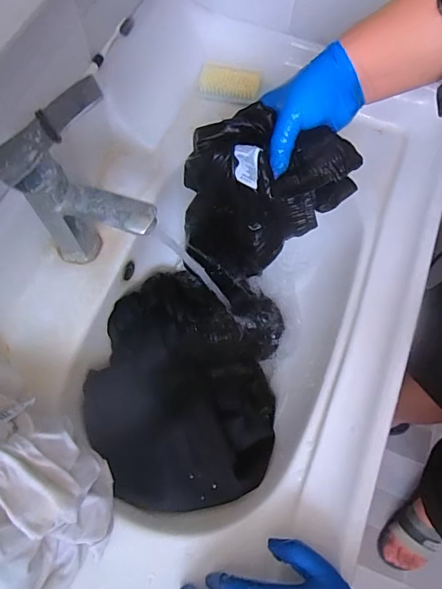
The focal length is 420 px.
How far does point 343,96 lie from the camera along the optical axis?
1.380 ft

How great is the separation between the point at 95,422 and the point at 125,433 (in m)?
0.038

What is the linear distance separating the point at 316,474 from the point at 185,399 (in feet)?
0.607

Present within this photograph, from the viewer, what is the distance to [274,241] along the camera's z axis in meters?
0.532

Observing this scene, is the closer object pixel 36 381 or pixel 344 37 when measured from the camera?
pixel 344 37

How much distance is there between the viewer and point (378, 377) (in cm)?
49.0

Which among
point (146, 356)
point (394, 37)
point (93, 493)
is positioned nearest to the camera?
point (394, 37)

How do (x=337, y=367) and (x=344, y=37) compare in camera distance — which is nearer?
(x=344, y=37)

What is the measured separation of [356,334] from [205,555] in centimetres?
30.3

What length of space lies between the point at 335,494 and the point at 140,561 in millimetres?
215

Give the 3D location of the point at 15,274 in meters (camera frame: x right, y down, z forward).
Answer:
(-0.254, -0.025, 0.520)

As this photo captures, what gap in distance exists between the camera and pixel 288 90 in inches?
17.05

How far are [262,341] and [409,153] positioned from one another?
0.337m

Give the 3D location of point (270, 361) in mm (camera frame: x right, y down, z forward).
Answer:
(72, 98, 610)

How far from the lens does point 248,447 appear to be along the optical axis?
0.500 m

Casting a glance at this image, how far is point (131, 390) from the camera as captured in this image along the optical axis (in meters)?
0.539

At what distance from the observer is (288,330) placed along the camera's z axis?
24.75 inches

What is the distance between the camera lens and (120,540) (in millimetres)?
431

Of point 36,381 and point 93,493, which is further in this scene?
point 36,381

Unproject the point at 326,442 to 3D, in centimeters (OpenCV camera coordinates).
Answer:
(11.9, 16.7, 47.4)

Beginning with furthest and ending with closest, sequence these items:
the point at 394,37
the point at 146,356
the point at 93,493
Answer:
the point at 146,356 > the point at 93,493 > the point at 394,37

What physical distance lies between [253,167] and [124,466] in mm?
357

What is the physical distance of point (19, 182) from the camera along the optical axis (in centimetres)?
37.3
